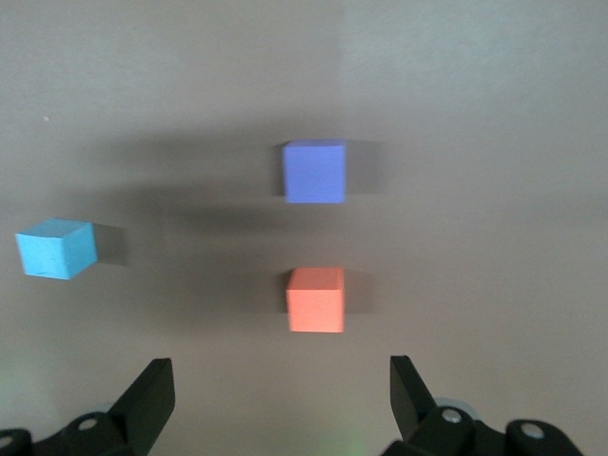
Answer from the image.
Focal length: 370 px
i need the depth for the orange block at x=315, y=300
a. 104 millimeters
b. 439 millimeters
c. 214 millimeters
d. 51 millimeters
b. 439 millimeters
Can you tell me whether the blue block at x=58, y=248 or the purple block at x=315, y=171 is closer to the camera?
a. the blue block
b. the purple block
b. the purple block
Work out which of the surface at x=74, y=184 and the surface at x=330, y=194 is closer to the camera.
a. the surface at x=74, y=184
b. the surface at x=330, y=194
b. the surface at x=330, y=194
